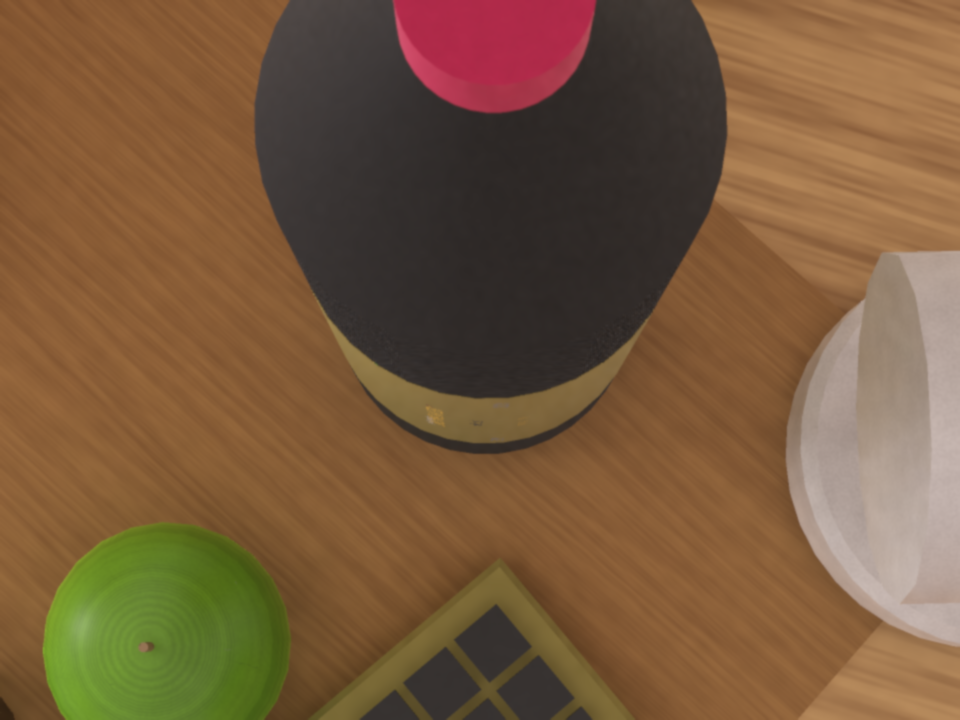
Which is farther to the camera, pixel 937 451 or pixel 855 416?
pixel 855 416

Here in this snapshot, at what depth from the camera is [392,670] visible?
1.874 ft

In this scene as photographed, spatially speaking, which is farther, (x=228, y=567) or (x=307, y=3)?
(x=228, y=567)

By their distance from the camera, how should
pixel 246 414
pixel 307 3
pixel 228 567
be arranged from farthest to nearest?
1. pixel 246 414
2. pixel 228 567
3. pixel 307 3

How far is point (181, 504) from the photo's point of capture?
591mm

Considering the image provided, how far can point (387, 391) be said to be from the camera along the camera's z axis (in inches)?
19.39

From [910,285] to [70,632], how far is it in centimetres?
23.8

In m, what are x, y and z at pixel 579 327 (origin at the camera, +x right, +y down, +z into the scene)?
(0.018, -0.006, 0.361)

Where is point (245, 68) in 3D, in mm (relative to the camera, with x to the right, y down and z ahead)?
(-72, -89, 608)

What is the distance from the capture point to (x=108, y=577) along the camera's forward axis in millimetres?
532

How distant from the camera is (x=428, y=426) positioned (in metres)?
0.54

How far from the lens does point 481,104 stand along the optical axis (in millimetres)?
300

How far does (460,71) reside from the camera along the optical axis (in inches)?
11.36

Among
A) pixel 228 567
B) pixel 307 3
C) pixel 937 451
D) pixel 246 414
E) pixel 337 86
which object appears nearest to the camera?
pixel 337 86

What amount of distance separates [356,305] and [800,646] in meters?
0.27

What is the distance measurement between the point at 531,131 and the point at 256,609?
255mm

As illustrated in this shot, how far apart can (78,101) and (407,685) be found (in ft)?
0.67

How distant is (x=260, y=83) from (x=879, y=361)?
200mm

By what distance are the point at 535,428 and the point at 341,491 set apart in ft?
0.28

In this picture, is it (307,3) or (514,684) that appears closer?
(307,3)

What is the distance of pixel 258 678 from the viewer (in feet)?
1.76

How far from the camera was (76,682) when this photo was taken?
0.53 m

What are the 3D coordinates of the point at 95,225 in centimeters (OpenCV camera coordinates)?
(-11.7, -4.1, 60.2)
